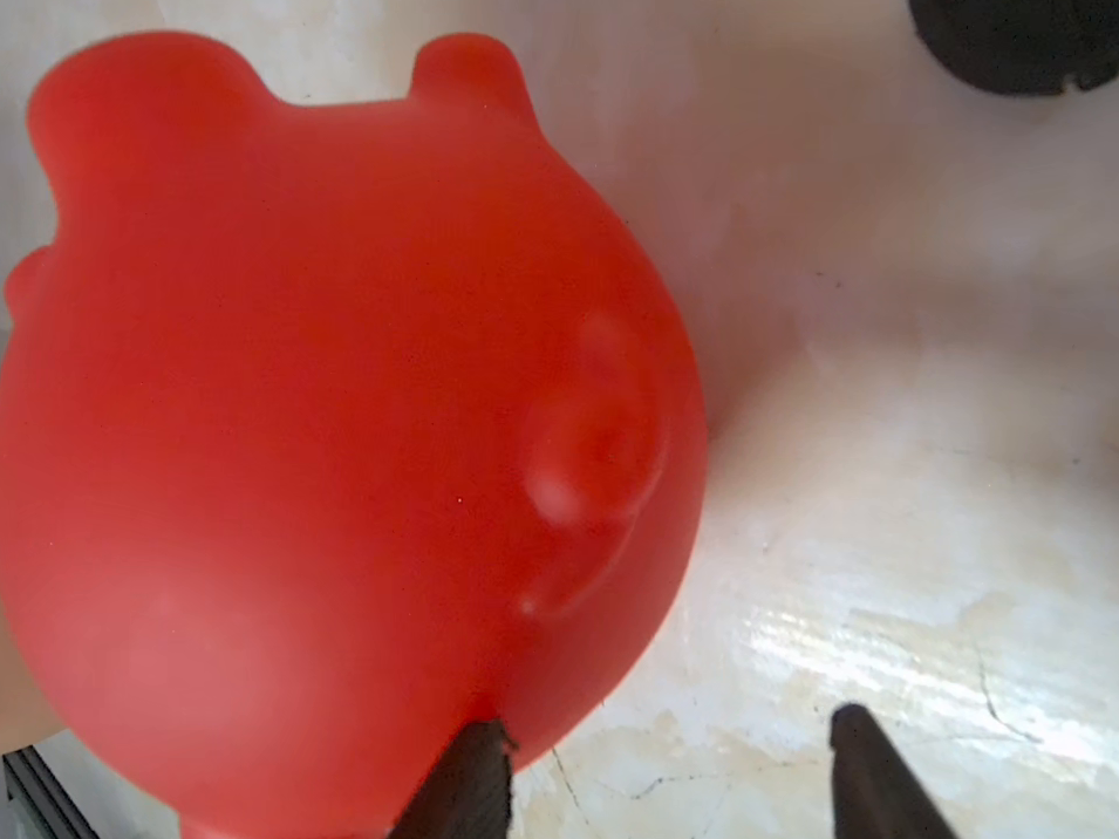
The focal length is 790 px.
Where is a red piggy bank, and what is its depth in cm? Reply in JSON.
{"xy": [345, 479], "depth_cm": 8.3}
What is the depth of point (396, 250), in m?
0.09
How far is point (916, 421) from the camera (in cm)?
13.1
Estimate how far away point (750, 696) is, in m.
0.16
